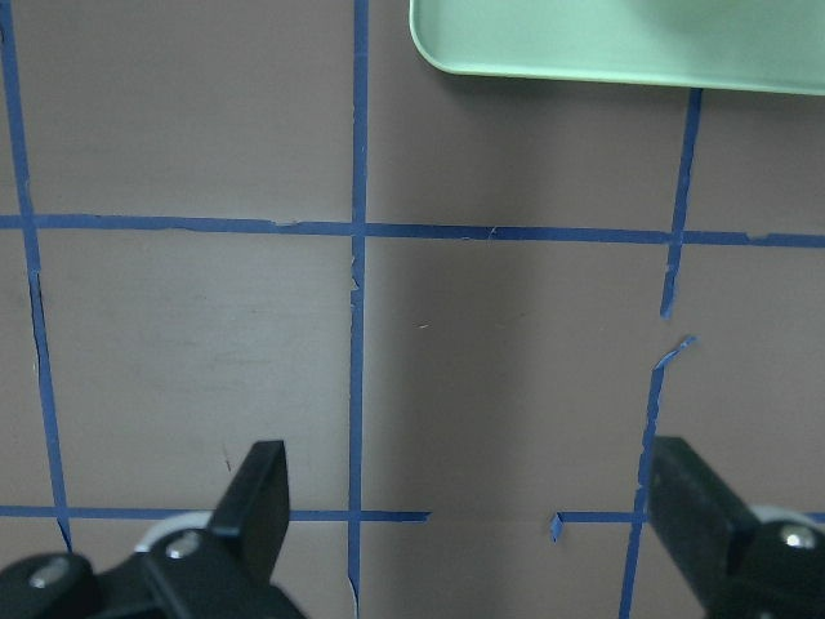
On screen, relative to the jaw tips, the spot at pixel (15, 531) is lower.
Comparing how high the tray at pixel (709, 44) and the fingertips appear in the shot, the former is higher.
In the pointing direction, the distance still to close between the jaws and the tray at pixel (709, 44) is 12.1 inches.
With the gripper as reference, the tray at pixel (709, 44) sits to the right.
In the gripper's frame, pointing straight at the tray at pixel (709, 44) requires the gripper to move up.
